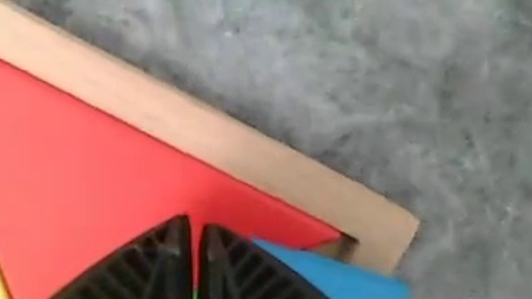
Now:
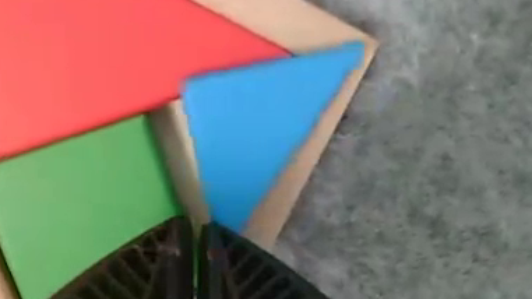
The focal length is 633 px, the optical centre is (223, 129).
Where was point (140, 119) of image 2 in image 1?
hidden
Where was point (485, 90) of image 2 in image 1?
[517, 255]
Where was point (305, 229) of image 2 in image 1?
out of view
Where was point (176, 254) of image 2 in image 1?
on the gripper
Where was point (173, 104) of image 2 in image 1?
hidden
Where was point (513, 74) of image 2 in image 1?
out of view
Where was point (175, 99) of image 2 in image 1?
hidden
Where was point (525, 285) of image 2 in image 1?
out of view
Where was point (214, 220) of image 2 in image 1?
out of view
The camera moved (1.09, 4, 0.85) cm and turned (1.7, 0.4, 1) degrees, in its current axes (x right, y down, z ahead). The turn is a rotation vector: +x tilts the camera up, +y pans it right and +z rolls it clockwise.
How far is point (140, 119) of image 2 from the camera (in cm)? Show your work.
Same point in image 1: hidden, so can't triangulate
Depth ≈ 12.5 cm
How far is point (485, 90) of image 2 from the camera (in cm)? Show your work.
Same point in image 1: (517, 255)
Lens distortion: small
Corrected for the turn = (517, 255) rotated by (-1.7, -0.4, -1) degrees = (516, 269)
Disparity in y = 269 - 90 = 179 px
Pixels from centre = 269 - 129 = 140 px
Depth = (focal length · move down - pixels from centre · move ahead) / disparity = (633 · 4 - 140 · 0.85) / 179 = (2532 - 119) / 179 = 2413 / 179 = 13.5 cm
